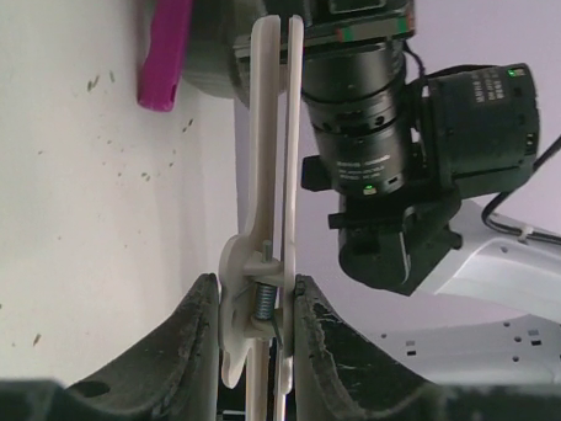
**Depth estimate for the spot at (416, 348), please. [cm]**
About 48.1 cm.

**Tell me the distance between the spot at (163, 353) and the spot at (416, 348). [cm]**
About 43.0 cm.

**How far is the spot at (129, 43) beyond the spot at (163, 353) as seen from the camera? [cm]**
About 27.2 cm.

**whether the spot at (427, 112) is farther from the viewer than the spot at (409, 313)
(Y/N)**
N.

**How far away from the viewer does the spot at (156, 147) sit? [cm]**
About 41.9 cm.

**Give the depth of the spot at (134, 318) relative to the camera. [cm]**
About 37.1 cm.

